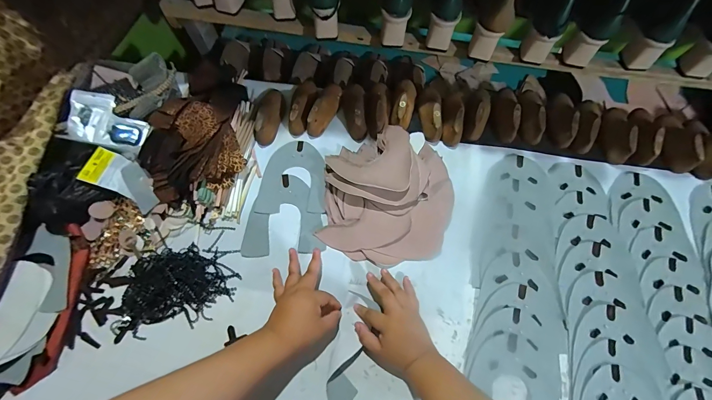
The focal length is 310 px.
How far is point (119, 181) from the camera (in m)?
0.555
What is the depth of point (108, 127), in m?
0.616
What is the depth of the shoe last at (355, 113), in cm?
68.5
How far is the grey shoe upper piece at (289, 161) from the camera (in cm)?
64.9
